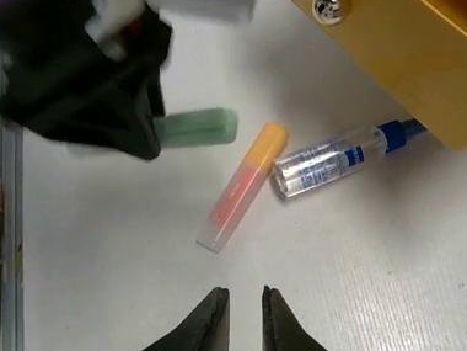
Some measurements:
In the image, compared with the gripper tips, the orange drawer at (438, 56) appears higher.
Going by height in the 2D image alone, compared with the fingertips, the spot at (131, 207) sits higher.
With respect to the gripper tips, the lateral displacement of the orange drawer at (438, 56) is 9.5 centimetres to the right.
